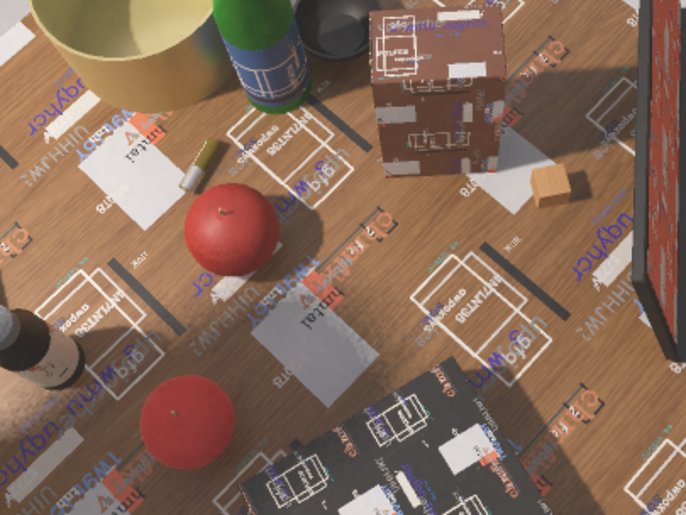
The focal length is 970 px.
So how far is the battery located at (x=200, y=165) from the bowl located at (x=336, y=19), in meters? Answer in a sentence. From the battery located at (x=200, y=165) to the bowl located at (x=336, y=19) it is 0.183 meters.
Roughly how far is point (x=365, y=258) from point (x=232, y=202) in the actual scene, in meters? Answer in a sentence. The Euclidean distance from point (x=365, y=258) to point (x=232, y=202) measures 0.121 meters.
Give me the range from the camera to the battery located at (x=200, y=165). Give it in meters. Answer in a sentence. The battery located at (x=200, y=165) has a depth from the camera of 0.827 meters.
